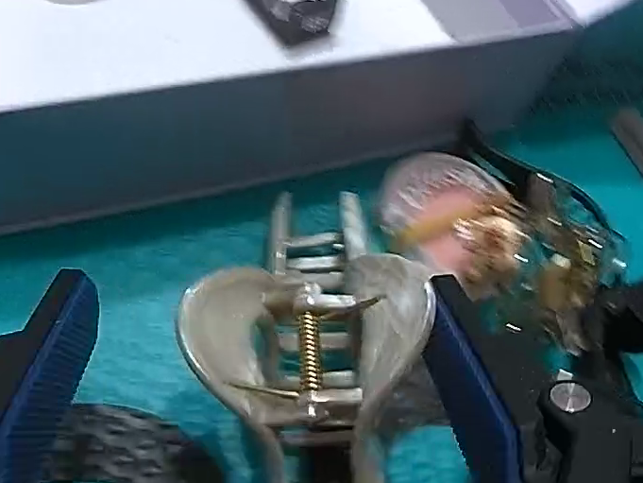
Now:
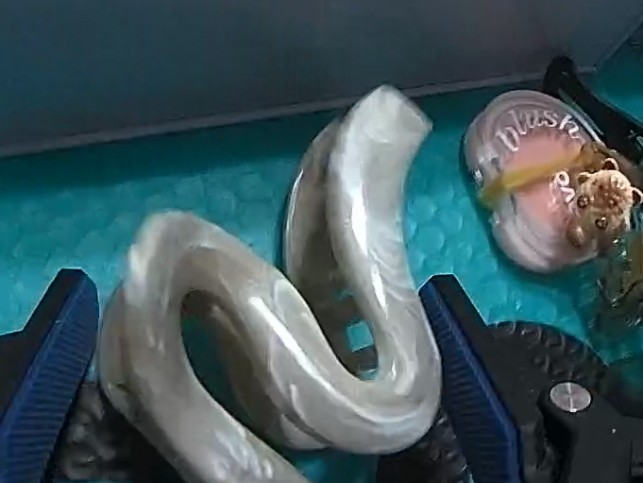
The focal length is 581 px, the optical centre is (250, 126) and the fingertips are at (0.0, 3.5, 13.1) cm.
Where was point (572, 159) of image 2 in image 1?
[471, 209]
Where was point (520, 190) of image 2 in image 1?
[424, 241]
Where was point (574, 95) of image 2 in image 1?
[482, 153]
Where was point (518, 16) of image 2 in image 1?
[426, 90]
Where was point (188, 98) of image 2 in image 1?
[142, 183]
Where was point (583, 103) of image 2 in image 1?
[490, 159]
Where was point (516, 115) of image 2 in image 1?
[418, 176]
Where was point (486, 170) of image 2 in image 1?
[392, 226]
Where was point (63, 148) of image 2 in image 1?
[48, 226]
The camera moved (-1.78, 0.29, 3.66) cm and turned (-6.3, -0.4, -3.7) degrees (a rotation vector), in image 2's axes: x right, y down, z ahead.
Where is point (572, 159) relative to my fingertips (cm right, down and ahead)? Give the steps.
Match in image 1: (471, 209)
Lens distortion: too large to triangulate
Depth by eye: about 15.0 cm
Right of the camera: about 9.4 cm
Down from the camera: about 0.9 cm
From the fingertips = (right, down, depth) - fingertips = (9.4, 0.9, 15.0) - (0.0, 3.5, 13.1) = (9.4, -2.6, 1.9) cm
Between the fingers? no
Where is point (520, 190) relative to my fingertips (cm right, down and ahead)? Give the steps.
Match in image 1: (424, 241)
Lens distortion: too large to triangulate
Depth by eye: about 14.4 cm
Right of the camera: about 7.3 cm
Down from the camera: about 1.7 cm
From the fingertips = (right, down, depth) - fingertips = (7.3, 1.7, 14.4) - (0.0, 3.5, 13.1) = (7.3, -1.8, 1.3) cm
Between the fingers? no
